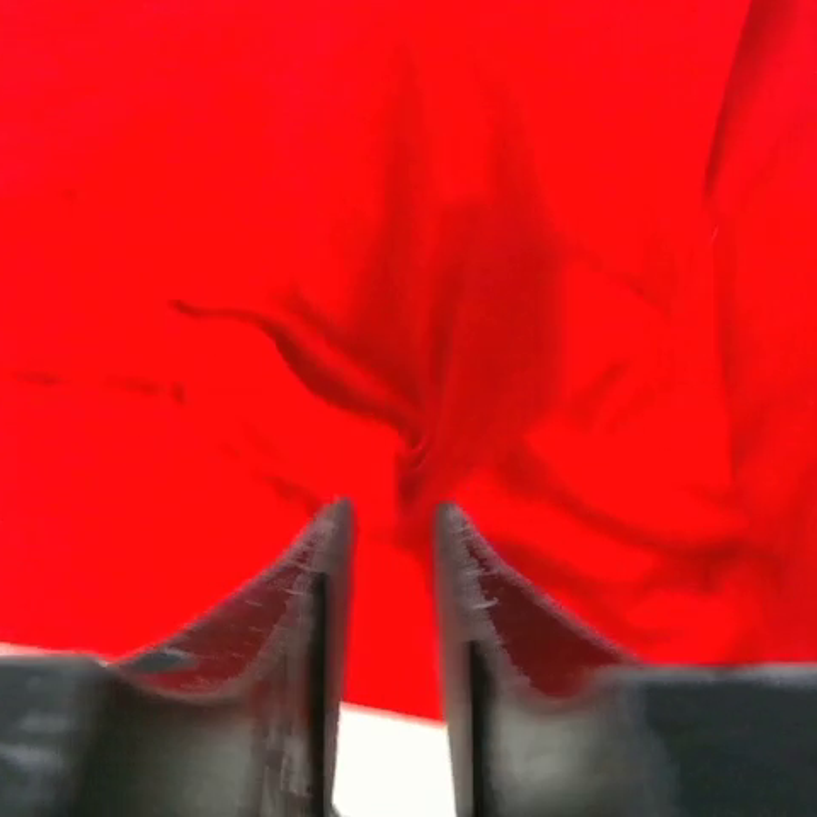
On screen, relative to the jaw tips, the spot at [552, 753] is lower.
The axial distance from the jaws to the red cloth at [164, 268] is 127 mm.
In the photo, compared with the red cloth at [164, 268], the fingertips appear lower.
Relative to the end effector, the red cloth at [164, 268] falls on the left.
